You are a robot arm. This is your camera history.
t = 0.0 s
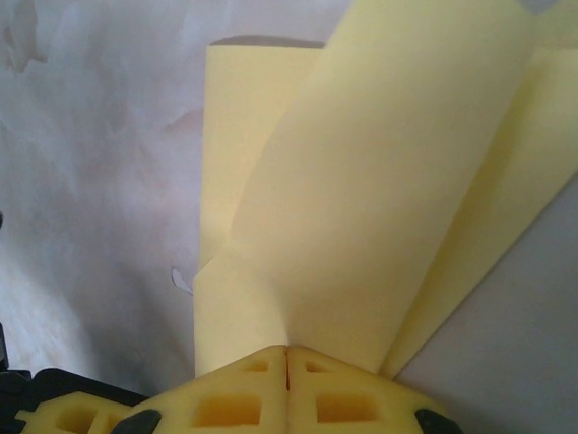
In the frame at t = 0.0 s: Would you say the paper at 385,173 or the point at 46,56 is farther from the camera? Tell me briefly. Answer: The point at 46,56, I'd say.
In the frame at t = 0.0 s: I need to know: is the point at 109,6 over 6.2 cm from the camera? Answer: Yep.
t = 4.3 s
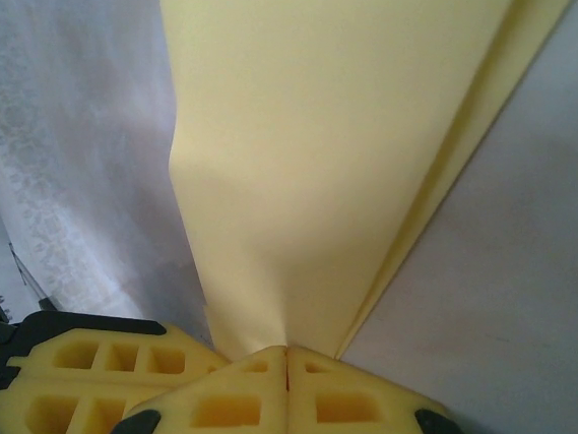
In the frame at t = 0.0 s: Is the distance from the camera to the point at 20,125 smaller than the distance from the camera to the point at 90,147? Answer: Nope.
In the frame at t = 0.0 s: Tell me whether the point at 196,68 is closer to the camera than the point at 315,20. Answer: Nope.
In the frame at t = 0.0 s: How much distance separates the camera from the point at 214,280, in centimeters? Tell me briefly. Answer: Roughly 10.7 cm from the viewpoint.
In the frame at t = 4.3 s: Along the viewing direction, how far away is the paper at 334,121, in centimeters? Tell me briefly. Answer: 6.2 cm, roughly.
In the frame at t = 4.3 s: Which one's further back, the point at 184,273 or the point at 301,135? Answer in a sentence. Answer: That's the point at 184,273.
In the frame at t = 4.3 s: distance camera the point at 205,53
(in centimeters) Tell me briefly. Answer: 7.9 cm.
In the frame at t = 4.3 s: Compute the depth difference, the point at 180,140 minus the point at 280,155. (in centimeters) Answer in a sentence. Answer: The point at 180,140 is farther by 2.4 cm.
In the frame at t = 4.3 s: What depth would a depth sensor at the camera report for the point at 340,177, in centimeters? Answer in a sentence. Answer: The depth is 6.5 cm.
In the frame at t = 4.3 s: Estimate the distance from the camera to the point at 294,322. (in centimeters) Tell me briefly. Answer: Estimated at 8.7 cm.
